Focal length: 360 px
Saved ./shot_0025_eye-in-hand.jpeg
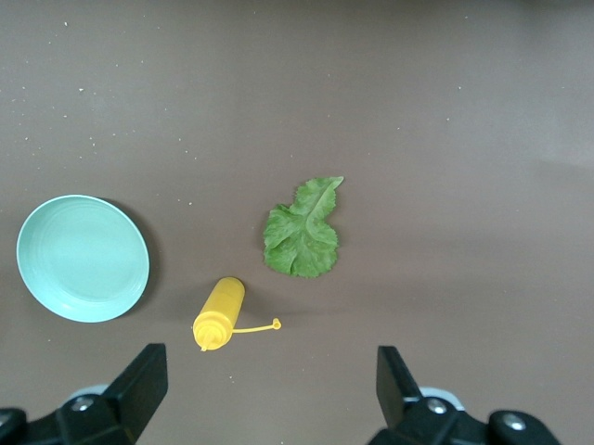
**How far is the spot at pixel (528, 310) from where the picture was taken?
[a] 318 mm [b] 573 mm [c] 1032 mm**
b

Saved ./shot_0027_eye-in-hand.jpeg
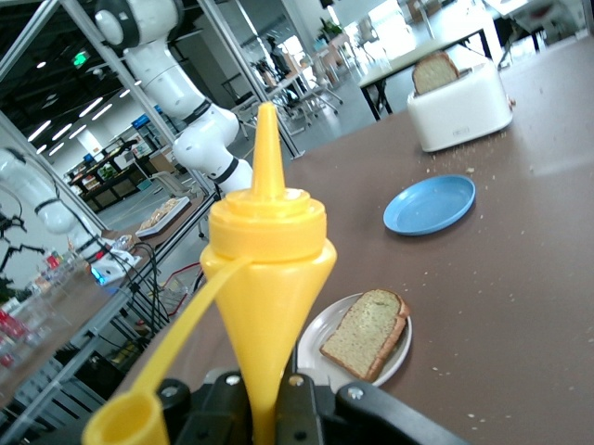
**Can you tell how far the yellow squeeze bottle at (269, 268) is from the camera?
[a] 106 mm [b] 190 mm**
a

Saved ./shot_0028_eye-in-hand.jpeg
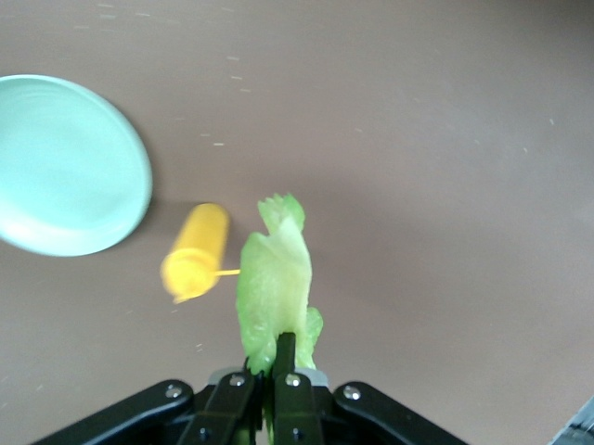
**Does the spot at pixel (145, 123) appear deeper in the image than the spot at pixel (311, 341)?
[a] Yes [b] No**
a

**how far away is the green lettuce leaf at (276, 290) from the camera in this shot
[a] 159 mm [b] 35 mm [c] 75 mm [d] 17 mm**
a

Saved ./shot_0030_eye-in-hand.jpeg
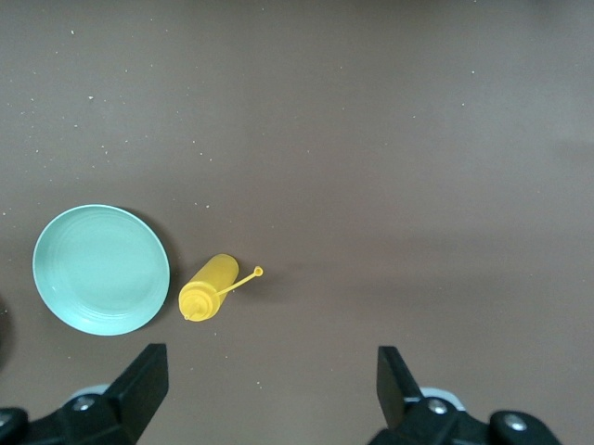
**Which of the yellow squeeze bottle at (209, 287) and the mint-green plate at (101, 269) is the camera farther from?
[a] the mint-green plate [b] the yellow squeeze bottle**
a

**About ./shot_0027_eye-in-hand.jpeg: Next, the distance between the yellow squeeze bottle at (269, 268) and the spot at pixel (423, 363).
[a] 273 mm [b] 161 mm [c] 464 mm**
c

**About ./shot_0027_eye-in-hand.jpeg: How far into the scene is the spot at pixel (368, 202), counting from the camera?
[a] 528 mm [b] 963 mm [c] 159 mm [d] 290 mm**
b

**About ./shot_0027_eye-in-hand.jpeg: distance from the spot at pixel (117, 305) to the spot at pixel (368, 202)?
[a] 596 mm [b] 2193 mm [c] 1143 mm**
c

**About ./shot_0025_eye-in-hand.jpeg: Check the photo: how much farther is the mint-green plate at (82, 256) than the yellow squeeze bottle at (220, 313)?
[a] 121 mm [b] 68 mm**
a

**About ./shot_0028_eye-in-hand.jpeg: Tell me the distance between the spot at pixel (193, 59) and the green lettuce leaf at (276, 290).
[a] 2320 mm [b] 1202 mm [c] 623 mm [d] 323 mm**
d

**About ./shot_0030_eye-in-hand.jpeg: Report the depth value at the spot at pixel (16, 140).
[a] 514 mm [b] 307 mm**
a

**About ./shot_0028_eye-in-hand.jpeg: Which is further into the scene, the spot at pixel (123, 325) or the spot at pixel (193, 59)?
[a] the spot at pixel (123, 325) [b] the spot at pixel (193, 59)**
a

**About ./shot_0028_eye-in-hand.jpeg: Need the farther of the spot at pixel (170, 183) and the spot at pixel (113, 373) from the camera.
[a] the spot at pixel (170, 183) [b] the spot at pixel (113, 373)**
b

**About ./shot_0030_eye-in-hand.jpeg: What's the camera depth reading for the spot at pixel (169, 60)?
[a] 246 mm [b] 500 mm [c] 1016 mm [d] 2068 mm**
b

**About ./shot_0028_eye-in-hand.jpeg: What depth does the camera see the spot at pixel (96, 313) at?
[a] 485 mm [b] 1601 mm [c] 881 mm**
a

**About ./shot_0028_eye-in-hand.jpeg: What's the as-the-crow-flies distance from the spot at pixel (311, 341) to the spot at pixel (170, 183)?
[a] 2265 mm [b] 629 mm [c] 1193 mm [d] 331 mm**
d

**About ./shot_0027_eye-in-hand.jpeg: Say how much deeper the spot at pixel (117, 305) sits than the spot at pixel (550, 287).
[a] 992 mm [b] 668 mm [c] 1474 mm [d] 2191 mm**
a

